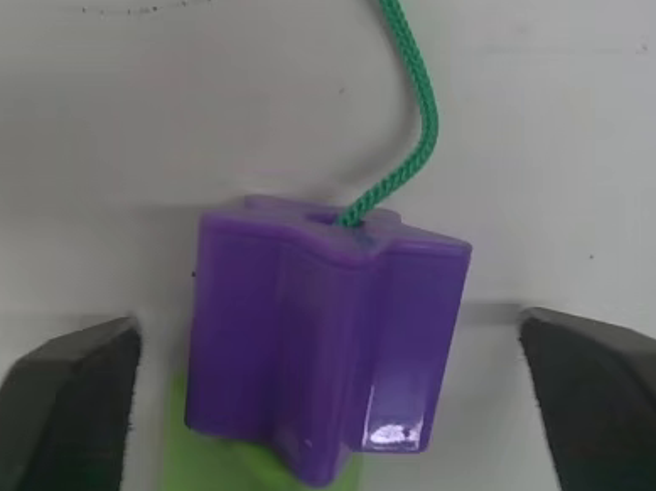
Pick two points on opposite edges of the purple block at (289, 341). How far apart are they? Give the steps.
Real span ≈ 3.4 cm
Endpoints: (193, 330), (446, 360)
Apparent span = √((446 − 193)² + (360 − 330)²) = 255 px
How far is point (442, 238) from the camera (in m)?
0.090
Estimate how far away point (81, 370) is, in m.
0.080
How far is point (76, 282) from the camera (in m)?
0.110
